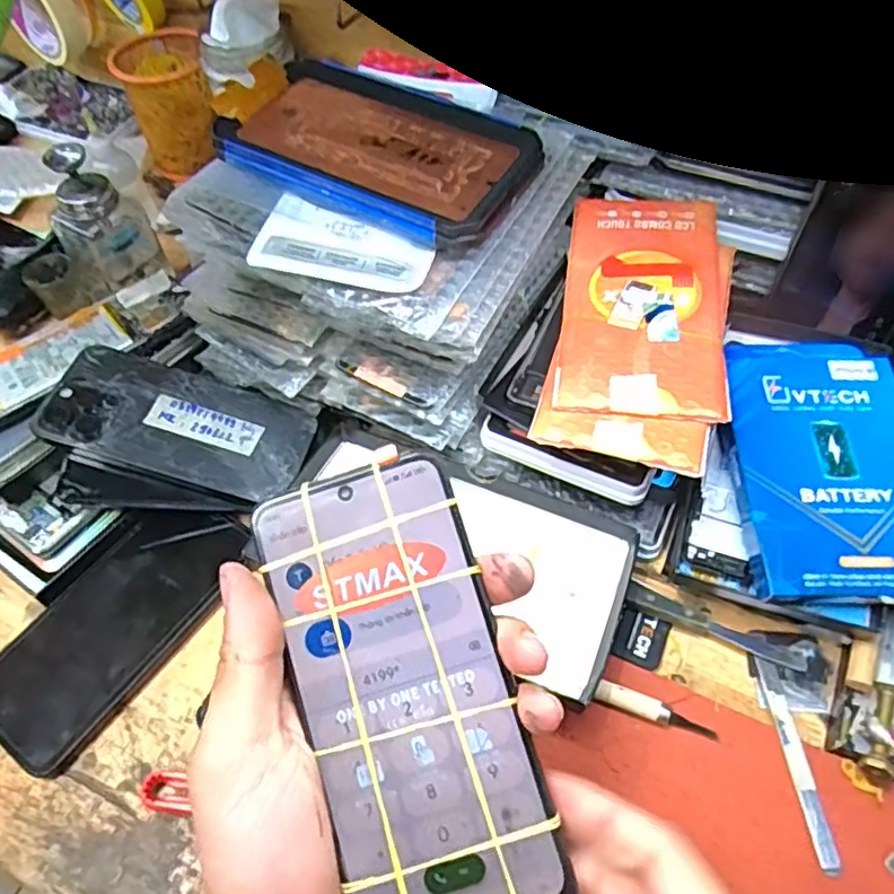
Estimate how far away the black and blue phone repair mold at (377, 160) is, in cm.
38.6
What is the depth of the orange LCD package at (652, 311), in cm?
39.1
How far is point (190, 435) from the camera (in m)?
0.421
